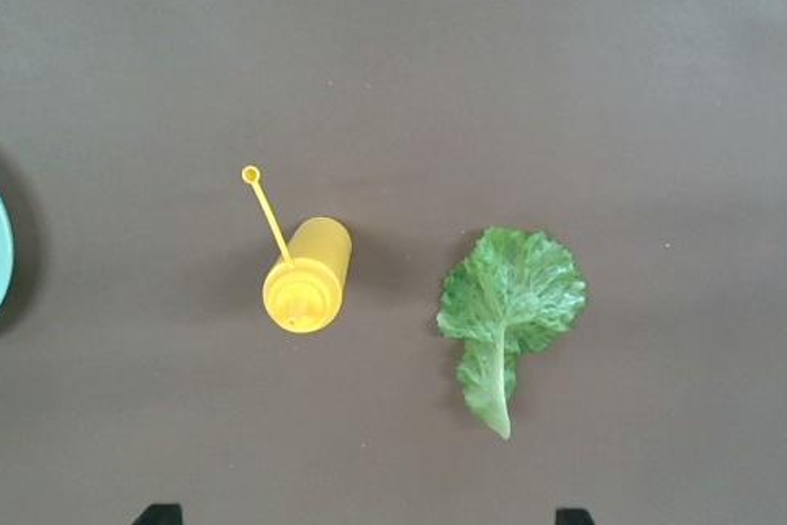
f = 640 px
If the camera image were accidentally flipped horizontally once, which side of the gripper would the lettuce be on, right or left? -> left
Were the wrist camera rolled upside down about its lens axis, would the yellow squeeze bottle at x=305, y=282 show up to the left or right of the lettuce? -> right
